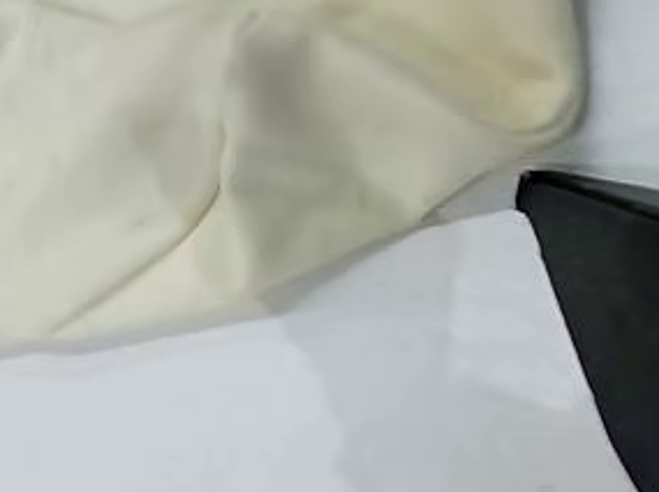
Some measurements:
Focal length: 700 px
[request] distance the spot at pixel 484,287 and the spot at pixel 195,296
a. 59 mm b. 122 mm
[reply] a. 59 mm
[request] Estimate how far from the lens the spot at pixel 343,333 is.
a. 1277 mm b. 282 mm c. 133 mm d. 600 mm
[reply] c. 133 mm
[request] Estimate the distance that separates the spot at pixel 343,333 and the spot at pixel 65,403.
a. 85 mm b. 53 mm
[reply] a. 85 mm
[request] Which of the spot at pixel 65,403 and the spot at pixel 195,296 is the camera farther from?
a. the spot at pixel 65,403 b. the spot at pixel 195,296
[reply] a. the spot at pixel 65,403
[request] Tell me the distance from the viewpoint to the spot at pixel 276,319.
a. 297 mm b. 205 mm c. 142 mm d. 431 mm
[reply] c. 142 mm
[request] Need the closer of the spot at pixel 153,252 and the spot at pixel 484,287 to the camera.
a. the spot at pixel 484,287 b. the spot at pixel 153,252
[reply] a. the spot at pixel 484,287
[request] What's the range from the camera to the spot at pixel 269,336?
a. 142 mm b. 66 mm
[reply] a. 142 mm
[request] The spot at pixel 269,336 from the spot at pixel 153,252, distance?
a. 16 mm b. 34 mm
[reply] b. 34 mm
